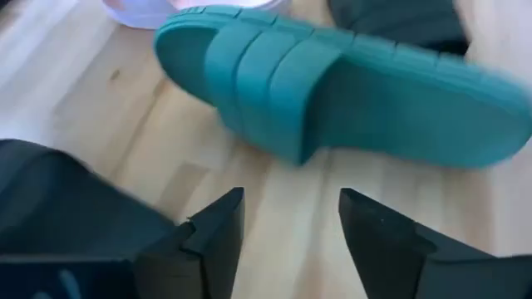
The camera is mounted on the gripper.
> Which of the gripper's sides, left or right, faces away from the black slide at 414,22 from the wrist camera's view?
left
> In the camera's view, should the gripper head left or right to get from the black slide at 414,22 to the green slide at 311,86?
left
